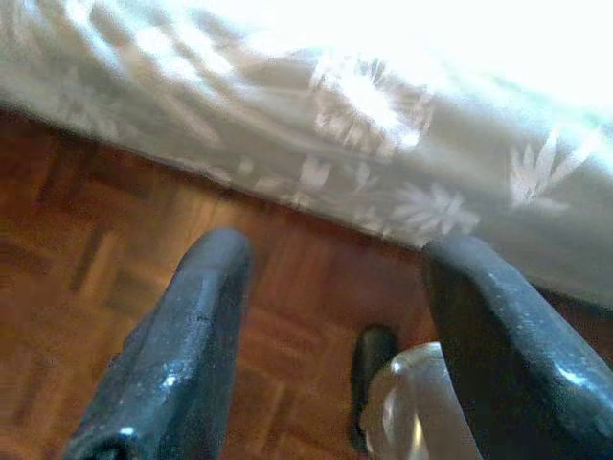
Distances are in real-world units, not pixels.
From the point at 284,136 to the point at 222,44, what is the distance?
8.1cm

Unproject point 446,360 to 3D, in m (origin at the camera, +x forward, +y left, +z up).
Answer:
(0.093, -0.035, -0.032)

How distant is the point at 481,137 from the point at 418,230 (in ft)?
0.488

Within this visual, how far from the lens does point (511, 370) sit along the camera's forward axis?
6.3 cm

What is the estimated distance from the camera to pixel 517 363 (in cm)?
6.2

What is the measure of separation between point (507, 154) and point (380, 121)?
0.090m

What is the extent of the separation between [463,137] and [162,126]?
0.882 ft

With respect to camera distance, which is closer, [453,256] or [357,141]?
[453,256]

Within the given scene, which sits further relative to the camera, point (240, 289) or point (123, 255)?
point (123, 255)

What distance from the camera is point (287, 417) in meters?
0.650

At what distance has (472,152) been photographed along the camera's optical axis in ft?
0.881

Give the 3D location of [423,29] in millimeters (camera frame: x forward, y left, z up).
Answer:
(258, -82, 135)

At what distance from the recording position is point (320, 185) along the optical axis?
37.3 cm

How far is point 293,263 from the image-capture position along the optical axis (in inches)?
26.29

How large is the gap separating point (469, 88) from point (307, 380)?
21.32 inches

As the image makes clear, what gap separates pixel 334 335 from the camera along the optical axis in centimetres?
65.3

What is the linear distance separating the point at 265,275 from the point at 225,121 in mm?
392

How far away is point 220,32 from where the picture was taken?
280mm

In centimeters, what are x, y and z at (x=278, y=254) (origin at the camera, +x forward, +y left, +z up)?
(67.1, 4.4, -4.5)

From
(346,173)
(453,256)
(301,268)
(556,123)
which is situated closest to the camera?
(453,256)

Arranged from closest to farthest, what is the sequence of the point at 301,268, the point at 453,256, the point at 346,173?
the point at 453,256
the point at 346,173
the point at 301,268

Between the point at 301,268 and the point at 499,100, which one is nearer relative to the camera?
the point at 499,100

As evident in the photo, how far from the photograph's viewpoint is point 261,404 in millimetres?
655
